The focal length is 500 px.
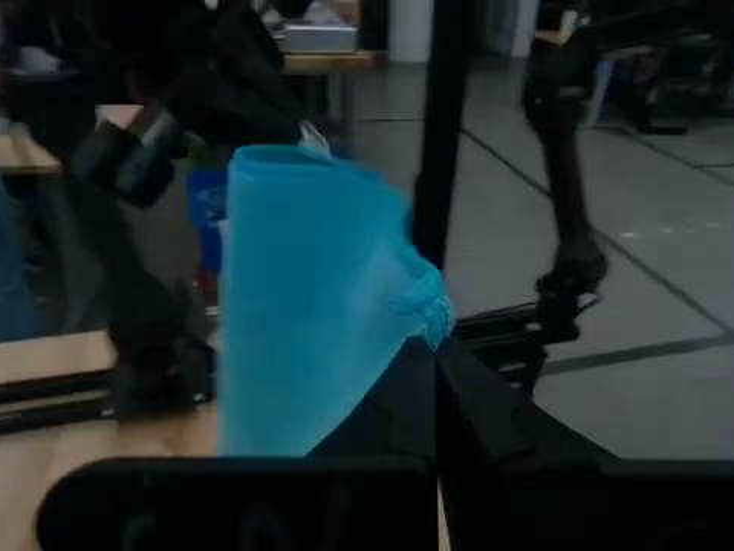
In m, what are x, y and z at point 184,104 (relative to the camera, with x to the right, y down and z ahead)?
(-0.098, -0.091, 0.270)

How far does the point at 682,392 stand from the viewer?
1.779 m

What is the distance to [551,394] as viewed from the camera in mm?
1769

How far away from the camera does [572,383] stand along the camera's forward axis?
1.813 metres

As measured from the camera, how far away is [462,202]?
3138 millimetres

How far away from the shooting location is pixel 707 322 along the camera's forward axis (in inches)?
84.17

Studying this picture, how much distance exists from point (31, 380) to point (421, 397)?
75.4 centimetres

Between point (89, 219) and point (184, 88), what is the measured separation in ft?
1.162

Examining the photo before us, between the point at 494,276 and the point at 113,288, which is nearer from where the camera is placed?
the point at 113,288

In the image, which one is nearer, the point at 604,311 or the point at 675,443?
the point at 675,443

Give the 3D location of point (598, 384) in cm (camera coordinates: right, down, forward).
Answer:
(87.0, 41.1, 180.6)

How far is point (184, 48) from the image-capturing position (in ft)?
0.879

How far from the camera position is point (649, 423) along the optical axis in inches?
65.24

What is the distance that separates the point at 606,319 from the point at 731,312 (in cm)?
62.8

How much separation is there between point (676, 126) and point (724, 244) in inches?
90.00

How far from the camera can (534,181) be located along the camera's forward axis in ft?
11.285

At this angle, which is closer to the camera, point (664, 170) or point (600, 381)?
point (600, 381)
